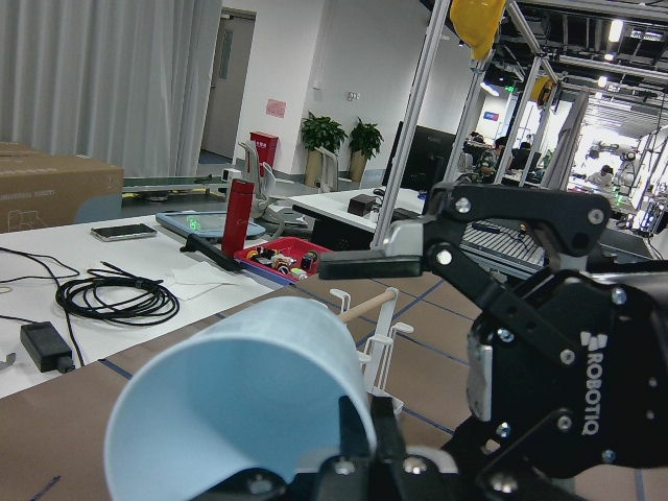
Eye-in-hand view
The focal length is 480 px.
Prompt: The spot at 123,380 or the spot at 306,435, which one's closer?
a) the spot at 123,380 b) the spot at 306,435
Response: b

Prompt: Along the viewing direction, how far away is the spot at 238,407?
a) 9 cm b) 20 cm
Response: b

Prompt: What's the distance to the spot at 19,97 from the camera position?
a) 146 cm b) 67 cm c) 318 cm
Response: c

